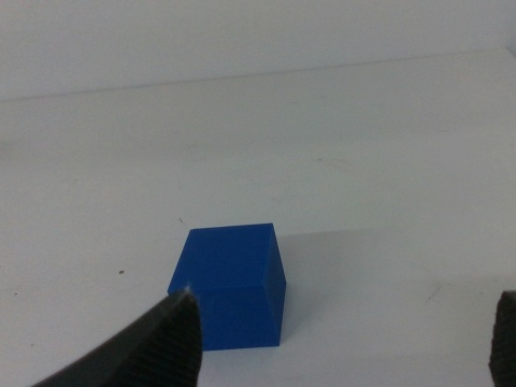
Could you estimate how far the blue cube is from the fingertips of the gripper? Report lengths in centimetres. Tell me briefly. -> It measures 14.8 centimeters.
